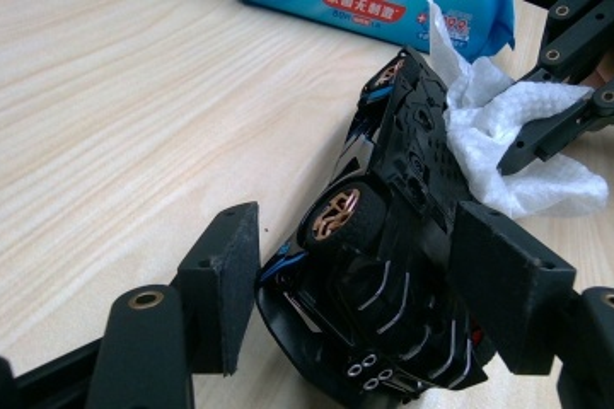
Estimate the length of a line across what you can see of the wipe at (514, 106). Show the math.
Physical span ≈ 5.4 cm
Opposite edges: (444, 118), (584, 96)
Span in the image = √((584 - 444)² + (118 - 96)²) = 142 px
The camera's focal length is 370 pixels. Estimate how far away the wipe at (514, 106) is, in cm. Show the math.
Distance = focal length × physical span / span in the image = 370 × 5.4 / 142 = 14.1 cm
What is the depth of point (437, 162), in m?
0.123
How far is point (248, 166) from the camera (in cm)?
17.4
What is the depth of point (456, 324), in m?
0.090
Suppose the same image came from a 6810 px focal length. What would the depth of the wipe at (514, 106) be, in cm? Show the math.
Distance = focal length × physical span / span in the image = 6810 × 5.4 / 142 = 259.0 cm
